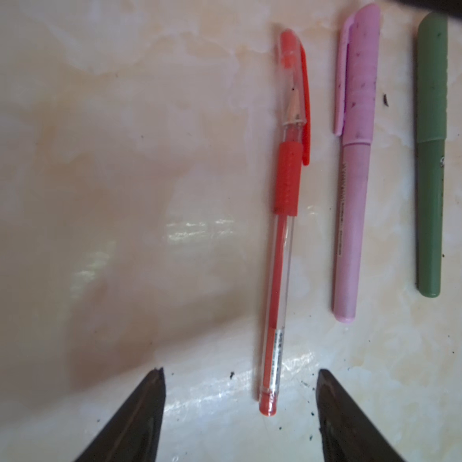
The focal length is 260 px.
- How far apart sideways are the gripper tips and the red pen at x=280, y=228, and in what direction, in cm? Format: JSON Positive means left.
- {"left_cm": -2.0}
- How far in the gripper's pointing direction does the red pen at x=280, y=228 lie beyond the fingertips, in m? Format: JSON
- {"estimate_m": 0.046}
